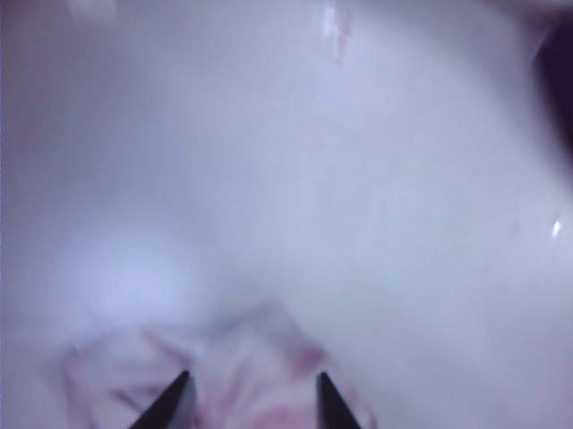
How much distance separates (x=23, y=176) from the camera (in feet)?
0.549

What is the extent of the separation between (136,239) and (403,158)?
4.95 inches

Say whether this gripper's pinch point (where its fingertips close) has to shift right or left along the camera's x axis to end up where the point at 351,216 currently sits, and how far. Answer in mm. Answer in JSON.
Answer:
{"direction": "right", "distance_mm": 35}

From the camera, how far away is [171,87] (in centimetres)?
18.5

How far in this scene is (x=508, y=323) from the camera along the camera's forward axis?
0.185 m

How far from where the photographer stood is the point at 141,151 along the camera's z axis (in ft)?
0.580

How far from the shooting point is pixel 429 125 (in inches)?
7.88

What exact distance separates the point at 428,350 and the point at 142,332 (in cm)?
12.0

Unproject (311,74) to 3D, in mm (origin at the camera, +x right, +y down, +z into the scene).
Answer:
(8, -68, 197)

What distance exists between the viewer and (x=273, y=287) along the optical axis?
0.173 metres

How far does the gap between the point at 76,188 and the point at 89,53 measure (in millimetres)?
63

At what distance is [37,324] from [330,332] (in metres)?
0.116

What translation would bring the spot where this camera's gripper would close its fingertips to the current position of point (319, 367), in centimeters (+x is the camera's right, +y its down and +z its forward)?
(2.0, 2.5, 7.4)

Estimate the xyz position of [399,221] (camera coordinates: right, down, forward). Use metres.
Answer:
(0.049, 0.003, 0.187)

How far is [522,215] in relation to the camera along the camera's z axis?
19.7 cm

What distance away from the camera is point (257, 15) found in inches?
7.86

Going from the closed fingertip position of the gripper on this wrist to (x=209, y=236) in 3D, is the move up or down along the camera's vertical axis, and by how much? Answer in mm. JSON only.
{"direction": "up", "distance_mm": 29}

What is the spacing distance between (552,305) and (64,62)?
24.7cm

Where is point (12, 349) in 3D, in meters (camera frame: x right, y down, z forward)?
(-0.106, 0.051, 0.154)

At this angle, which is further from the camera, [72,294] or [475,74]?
[475,74]

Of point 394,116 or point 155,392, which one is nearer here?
point 155,392

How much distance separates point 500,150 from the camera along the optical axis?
203 millimetres

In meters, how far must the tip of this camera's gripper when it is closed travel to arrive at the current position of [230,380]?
0.076

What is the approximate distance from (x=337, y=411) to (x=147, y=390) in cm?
10.4
